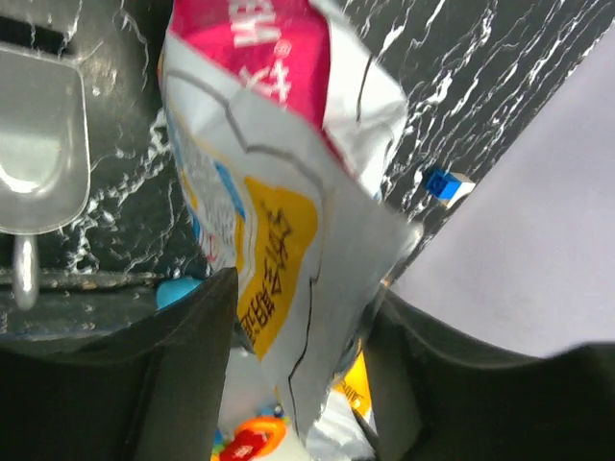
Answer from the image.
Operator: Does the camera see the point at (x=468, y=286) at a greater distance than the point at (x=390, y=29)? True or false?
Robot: True
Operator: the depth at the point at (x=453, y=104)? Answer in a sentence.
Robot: The camera is separated from the point at (x=453, y=104) by 510 mm.
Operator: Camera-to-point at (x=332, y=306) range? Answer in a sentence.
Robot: In camera coordinates, the point at (x=332, y=306) has a depth of 118 mm.
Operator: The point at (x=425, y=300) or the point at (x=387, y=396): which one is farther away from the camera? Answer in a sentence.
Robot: Of the point at (x=425, y=300) and the point at (x=387, y=396), the more remote from the camera is the point at (x=425, y=300).
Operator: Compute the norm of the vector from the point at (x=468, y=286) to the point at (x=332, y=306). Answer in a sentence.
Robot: The real-world distance between the point at (x=468, y=286) and the point at (x=332, y=306) is approximately 669 mm.
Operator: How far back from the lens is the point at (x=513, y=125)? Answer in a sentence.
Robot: The point at (x=513, y=125) appears at a camera distance of 619 mm.
